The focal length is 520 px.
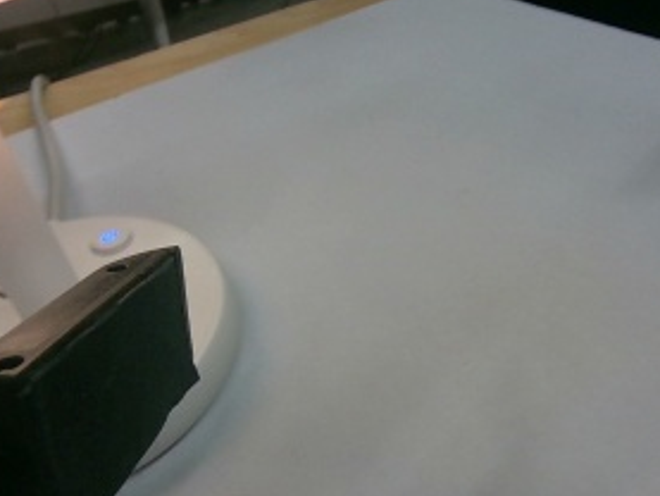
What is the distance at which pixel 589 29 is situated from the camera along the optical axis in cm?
47.5

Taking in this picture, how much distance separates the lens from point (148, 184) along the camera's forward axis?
30.9cm

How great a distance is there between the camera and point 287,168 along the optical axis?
1.040 feet

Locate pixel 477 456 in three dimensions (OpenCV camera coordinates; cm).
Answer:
(5.3, 7.5, 18.0)

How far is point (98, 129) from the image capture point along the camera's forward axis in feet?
1.17

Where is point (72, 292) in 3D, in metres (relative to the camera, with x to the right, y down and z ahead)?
(-0.037, 0.006, 0.079)

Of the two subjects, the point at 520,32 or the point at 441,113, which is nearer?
the point at 441,113

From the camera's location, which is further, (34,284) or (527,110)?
(527,110)

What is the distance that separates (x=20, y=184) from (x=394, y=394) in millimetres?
142

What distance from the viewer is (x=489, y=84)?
39.3cm

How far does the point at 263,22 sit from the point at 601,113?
1.132ft

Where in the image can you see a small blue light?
[108, 239]

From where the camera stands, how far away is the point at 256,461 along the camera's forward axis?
185 mm

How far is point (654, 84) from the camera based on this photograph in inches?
15.23

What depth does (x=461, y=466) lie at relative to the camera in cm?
17.8

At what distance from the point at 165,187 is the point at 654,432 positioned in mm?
269

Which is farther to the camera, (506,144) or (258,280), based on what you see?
(506,144)

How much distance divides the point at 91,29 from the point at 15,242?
1.81 m
